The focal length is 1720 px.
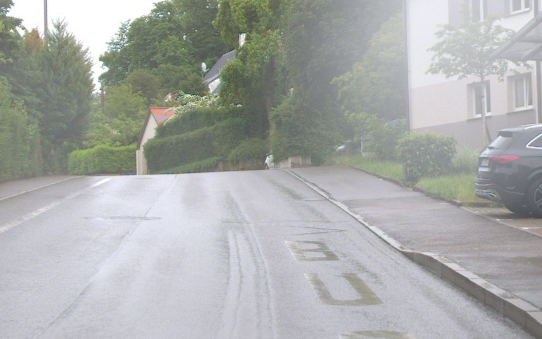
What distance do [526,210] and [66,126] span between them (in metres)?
38.1

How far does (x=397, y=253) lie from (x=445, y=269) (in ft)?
9.24

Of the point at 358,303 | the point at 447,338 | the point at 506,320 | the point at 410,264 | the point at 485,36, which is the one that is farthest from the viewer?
the point at 485,36

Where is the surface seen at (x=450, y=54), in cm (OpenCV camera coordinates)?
(553, -354, 5307)

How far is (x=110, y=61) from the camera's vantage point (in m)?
70.6

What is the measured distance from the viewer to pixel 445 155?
4279cm

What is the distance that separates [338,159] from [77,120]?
12.4m

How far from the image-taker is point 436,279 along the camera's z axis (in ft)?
61.8

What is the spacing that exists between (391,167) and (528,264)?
3166 cm

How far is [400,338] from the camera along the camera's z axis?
1360cm

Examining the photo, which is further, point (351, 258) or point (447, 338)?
point (351, 258)

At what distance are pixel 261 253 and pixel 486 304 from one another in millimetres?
7045

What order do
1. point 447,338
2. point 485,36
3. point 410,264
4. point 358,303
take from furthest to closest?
point 485,36 > point 410,264 > point 358,303 > point 447,338

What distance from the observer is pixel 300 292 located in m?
17.5

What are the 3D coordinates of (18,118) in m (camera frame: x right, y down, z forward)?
(-7.59, -1.50, 52.01)

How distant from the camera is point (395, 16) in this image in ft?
216

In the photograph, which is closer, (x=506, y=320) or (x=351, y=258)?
(x=506, y=320)

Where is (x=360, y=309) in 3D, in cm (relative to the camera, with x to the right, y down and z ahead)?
(81, 124, 1543)

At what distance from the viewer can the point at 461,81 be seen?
5247cm

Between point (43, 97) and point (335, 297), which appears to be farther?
point (43, 97)

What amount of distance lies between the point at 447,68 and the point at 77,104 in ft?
78.7

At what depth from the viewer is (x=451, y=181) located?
37.2m

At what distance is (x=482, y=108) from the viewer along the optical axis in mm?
51406
